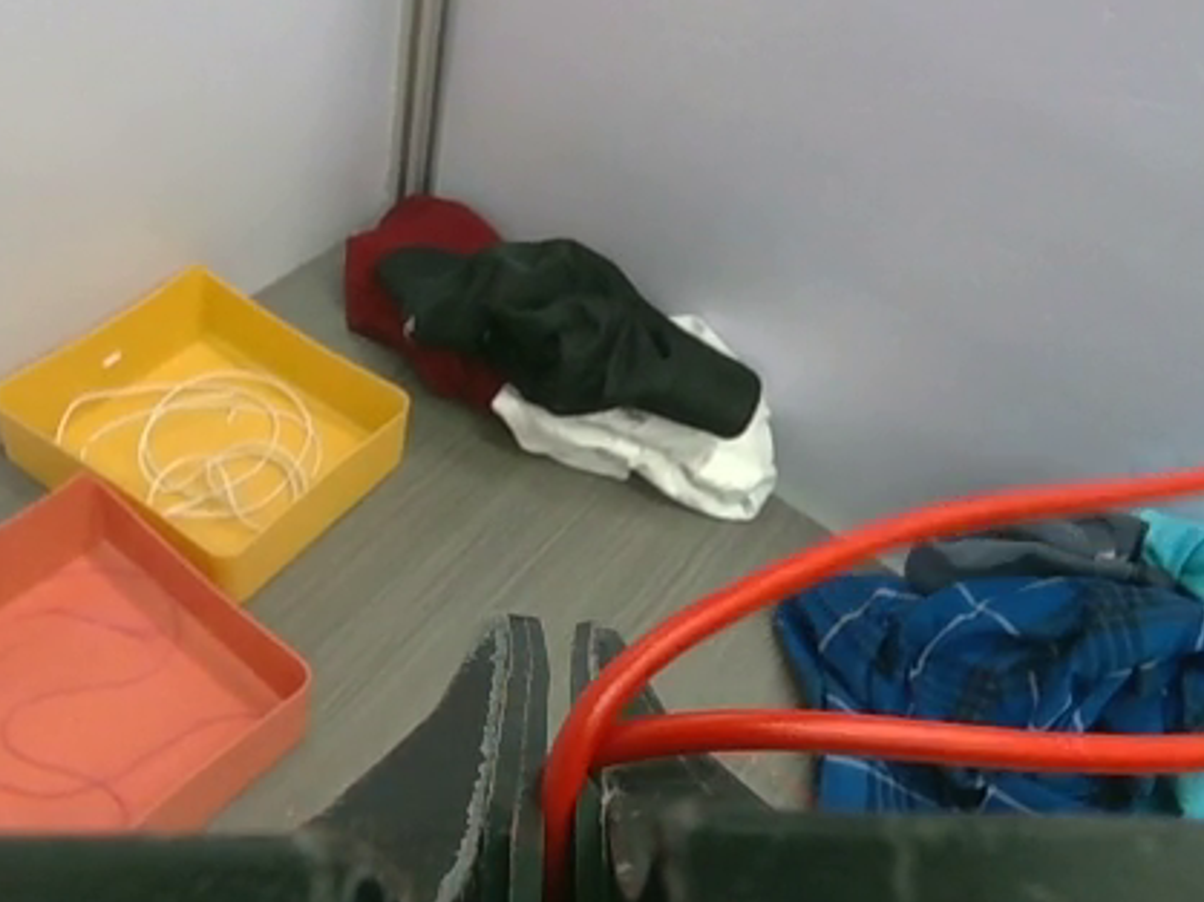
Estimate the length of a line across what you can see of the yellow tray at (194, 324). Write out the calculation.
Actual size ≈ 21.3 cm
Opposite edges: (72, 344), (344, 512)
Apparent size = √((344 - 72)² + (512 - 344)²) = 320 px
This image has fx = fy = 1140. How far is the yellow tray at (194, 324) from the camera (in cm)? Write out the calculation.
Distance = focal length × actual size / apparent size = 1140 × 21.3 / 320 = 75.9 cm
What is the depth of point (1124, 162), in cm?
63.8
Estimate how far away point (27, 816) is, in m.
0.60
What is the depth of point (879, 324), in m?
0.78
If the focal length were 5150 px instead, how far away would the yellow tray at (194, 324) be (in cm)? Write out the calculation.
Distance = focal length × actual size / apparent size = 5150 × 21.3 / 320 = 342.8 cm
